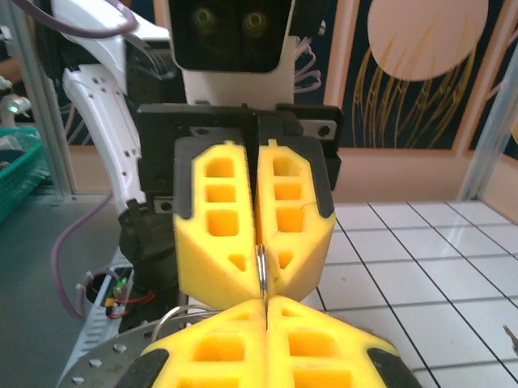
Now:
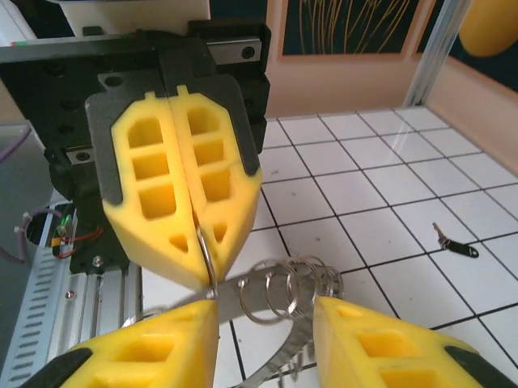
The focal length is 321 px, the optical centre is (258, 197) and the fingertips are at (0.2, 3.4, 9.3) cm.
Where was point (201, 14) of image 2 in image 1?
[287, 100]
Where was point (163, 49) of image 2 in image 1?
[261, 115]
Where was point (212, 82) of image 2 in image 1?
[298, 140]
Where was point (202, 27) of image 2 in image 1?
[288, 107]
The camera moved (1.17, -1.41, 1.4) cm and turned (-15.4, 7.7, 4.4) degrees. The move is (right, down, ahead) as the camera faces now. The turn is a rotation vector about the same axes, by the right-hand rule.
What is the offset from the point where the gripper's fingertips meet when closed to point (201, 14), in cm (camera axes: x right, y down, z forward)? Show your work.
In image 1: (287, 100)
Lens distortion: small
With the camera's turn undone = (287, 100) rotated by (15.4, -7.7, -4.4) degrees = (232, -6)
Disparity in x = 232 - 201 = 31 px
Pixels from centre = 232 - 258 = -26 px
Depth = (focal length · move right - pixels from centre · move ahead) / disparity = (321 · 1.17 - (-26) · 1.4) / 31 = (375.57 - (-36.4)) / 31 = 411.97 / 31 = 13.3 cm
Right of the camera = (x - centre x) · depth / focal length = (201 - 258) · 13.3 / 321 = -2.4 cm
Down from the camera = (y - centre y) · depth / focal length = (14 - 197) · 13.3 / 321 = -7.6 cm
Offset = (right, down, depth) - fingertips = (-2.4, -7.6, 13.3) - (0.2, 3.4, 9.3) = (-2.6, -11.0, 4.0) cm
Between the fingers? no
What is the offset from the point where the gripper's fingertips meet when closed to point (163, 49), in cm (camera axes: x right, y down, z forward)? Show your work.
In image 1: (261, 115)
Lens distortion: small
With the camera's turn undone = (261, 115) rotated by (15.4, -7.7, -4.4) degrees = (204, 14)
Disparity in x = 204 - 163 = 41 px
Pixels from centre = 204 - 258 = -54 px
Depth = (focal length · move right - pixels from centre · move ahead) / disparity = (321 · 1.17 - (-54) · 1.4) / 41 = (375.57 - (-75.6)) / 41 = 451.17 / 41 = 11.0 cm
Right of the camera = (x - centre x) · depth / focal length = (163 - 258) · 11.0 / 321 = -3.3 cm
Down from the camera = (y - centre y) · depth / focal length = (49 - 197) · 11.0 / 321 = -5.1 cm
Offset = (right, down, depth) - fingertips = (-3.3, -5.1, 11.0) - (0.2, 3.4, 9.3) = (-3.5, -8.5, 1.7) cm
Between the fingers? no
